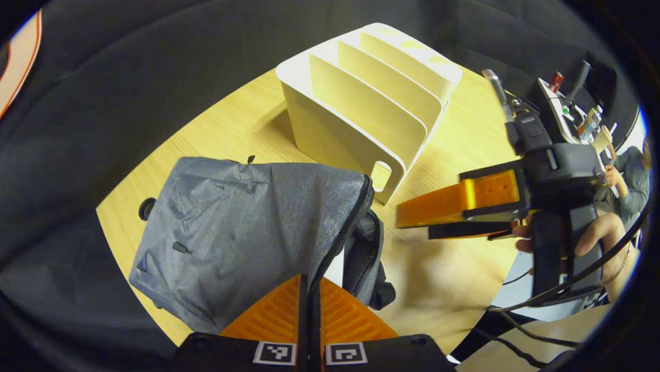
> Compute the depth of the spot at [272, 87] in camera coordinates.
It's about 50.5 centimetres away.
> Compute the depth of the spot at [127, 195] in camera coordinates.
It's about 35.5 centimetres away.
> Compute the depth of the spot at [171, 196] in camera coordinates.
It's about 29.1 centimetres away.
> Compute the depth of the spot at [478, 89] in camera coordinates.
It's about 55.8 centimetres away.
> Compute the depth of the spot at [497, 254] in camera coordinates.
It's about 33.1 centimetres away.
> Compute the depth of the spot at [426, 339] in camera coordinates.
It's about 5.9 centimetres away.
